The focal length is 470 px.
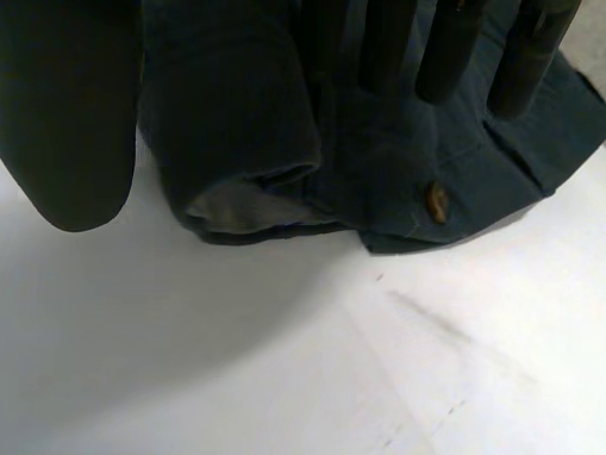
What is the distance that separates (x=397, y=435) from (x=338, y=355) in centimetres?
3.0

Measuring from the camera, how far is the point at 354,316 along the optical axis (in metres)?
0.162

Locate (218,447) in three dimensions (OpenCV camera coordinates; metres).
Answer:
(-0.021, 0.055, 0.122)

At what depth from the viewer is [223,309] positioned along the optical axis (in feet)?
0.458

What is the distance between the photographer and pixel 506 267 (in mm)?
226

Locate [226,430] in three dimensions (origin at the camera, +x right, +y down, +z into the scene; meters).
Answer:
(-0.020, 0.052, 0.124)

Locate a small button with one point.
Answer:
[436, 201]

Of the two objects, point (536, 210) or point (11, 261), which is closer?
point (11, 261)

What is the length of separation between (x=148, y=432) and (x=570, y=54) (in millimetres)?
635

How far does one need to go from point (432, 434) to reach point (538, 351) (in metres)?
0.081

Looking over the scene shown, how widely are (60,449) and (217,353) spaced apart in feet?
0.137

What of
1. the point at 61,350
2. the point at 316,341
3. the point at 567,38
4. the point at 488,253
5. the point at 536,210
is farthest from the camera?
the point at 567,38

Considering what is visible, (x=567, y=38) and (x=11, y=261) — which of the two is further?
(x=567, y=38)

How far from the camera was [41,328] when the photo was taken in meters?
0.115

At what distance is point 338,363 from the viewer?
0.149 metres

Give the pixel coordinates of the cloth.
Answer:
(394, 169)

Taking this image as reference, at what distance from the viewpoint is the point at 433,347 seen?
17.3 cm

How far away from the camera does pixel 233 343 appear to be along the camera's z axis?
0.446 ft

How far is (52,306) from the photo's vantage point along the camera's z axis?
0.119 m
